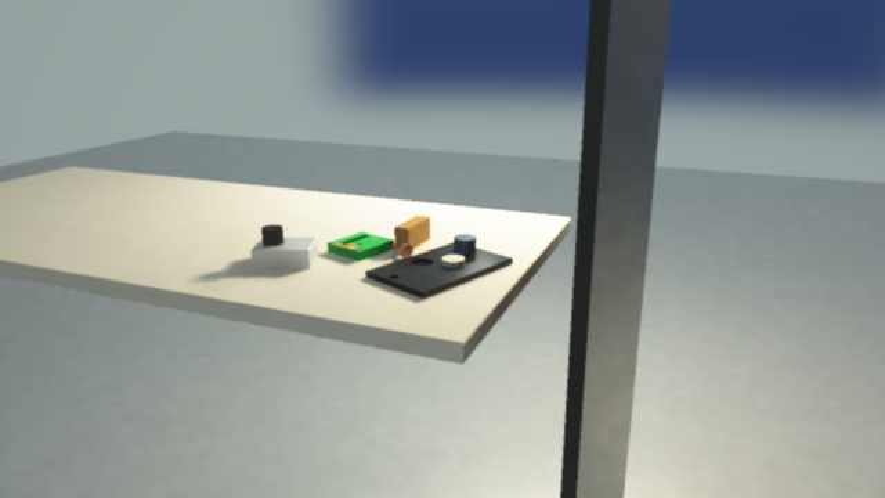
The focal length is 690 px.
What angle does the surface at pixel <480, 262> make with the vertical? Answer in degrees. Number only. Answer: 89
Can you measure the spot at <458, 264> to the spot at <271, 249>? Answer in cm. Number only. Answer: 29.8
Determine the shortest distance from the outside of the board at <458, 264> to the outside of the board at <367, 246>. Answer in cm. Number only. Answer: 6.3
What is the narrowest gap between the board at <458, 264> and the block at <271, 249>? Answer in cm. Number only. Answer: 10.0
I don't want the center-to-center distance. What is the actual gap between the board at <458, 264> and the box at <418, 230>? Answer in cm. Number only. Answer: 3.7
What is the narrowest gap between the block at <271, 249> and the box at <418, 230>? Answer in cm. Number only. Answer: 13.0
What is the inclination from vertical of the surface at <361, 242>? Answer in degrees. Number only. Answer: 89
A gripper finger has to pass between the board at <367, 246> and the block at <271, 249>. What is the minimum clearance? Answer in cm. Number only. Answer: 2.0
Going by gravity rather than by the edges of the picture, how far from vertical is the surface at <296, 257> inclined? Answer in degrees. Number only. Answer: 3
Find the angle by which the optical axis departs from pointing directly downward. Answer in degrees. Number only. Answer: 71
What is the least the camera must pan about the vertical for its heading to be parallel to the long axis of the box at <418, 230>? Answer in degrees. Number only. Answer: 25
